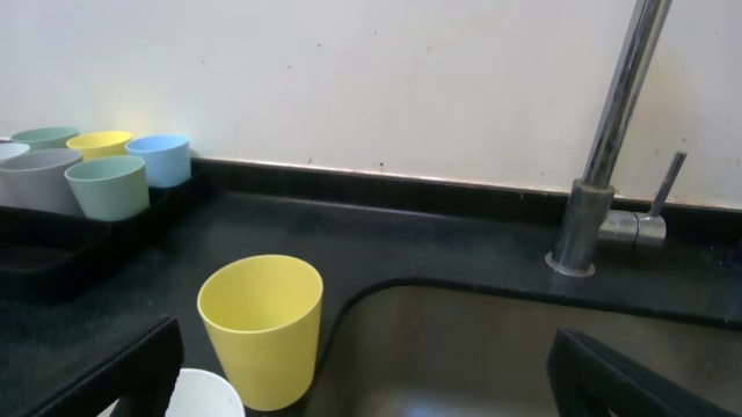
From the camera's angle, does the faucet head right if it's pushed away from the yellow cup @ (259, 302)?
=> yes
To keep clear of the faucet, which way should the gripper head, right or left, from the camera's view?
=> left
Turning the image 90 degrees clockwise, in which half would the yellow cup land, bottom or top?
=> top
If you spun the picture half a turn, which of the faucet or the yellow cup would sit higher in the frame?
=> the yellow cup
